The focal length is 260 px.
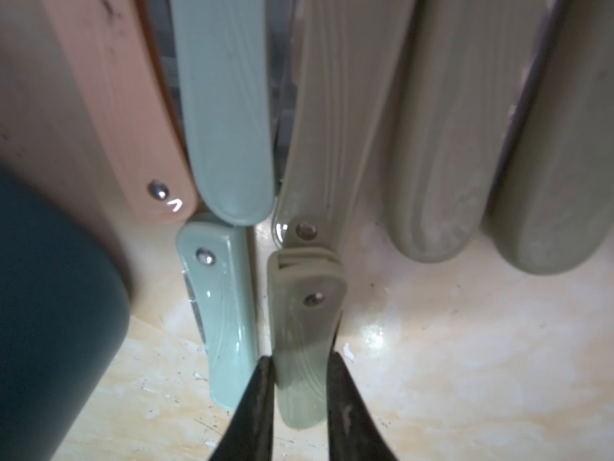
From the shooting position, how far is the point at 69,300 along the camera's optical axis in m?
0.074

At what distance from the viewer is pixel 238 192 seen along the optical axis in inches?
2.72

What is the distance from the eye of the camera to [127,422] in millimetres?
174

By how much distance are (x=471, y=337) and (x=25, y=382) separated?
134 mm

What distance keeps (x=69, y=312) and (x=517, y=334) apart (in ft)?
0.479

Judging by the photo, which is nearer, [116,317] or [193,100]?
[193,100]

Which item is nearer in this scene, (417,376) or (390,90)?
(390,90)

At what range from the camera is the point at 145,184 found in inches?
2.79

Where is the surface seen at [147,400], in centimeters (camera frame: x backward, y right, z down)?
(-15.4, -9.6, 9.5)

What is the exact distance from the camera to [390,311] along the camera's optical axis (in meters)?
0.096

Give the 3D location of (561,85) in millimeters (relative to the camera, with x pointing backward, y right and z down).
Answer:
(-50, 49, -26)

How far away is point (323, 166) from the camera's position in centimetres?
6.3

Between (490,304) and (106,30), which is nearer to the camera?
(106,30)

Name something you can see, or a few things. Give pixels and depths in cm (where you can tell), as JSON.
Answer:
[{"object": "sage knife", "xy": [307, 315]}, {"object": "mint knife", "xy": [226, 319], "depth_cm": 9.5}]

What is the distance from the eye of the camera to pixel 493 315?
0.091 meters

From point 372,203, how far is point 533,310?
67mm

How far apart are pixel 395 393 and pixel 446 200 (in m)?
0.096

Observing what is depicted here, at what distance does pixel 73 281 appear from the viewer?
0.077 metres
